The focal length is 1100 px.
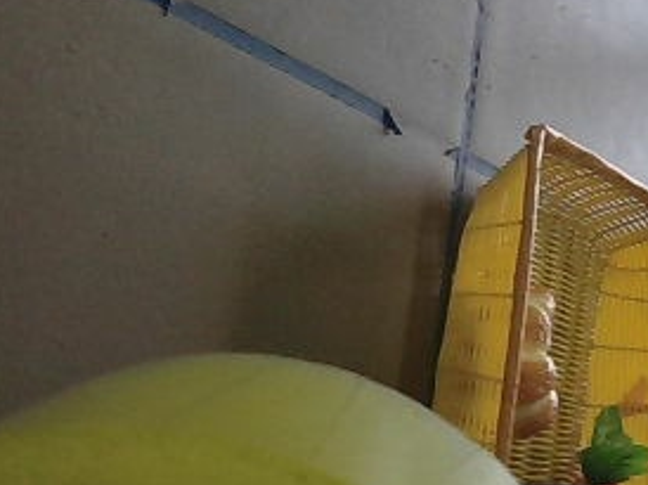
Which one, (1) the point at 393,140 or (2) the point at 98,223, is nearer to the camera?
(2) the point at 98,223

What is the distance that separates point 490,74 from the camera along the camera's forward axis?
0.660 metres

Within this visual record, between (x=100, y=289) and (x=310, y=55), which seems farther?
(x=310, y=55)

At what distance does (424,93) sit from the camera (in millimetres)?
616

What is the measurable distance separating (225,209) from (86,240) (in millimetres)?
72

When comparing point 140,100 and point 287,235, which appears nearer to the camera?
point 140,100

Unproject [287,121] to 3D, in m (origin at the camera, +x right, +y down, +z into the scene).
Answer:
(-0.018, -0.059, 0.544)

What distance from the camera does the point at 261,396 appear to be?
14.0cm

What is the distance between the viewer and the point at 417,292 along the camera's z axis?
616mm

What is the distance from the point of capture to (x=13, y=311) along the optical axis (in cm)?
44.7

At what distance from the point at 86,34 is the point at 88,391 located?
344 millimetres

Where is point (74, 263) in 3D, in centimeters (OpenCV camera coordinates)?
(-9.9, 0.8, 46.6)

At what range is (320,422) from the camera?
5.31 inches

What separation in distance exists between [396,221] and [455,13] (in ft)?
0.437

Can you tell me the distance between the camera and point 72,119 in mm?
463

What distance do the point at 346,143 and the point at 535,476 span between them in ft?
0.858

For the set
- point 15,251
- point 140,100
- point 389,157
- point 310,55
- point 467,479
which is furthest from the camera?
point 389,157

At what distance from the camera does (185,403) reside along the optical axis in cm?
13.5

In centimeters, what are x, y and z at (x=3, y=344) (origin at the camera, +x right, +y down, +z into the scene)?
(-12.0, 3.8, 44.5)

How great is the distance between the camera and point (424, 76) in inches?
24.24

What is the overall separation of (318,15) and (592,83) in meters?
0.266

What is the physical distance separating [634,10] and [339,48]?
323 mm

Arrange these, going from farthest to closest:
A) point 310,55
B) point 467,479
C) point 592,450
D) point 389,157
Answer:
point 592,450 → point 389,157 → point 310,55 → point 467,479
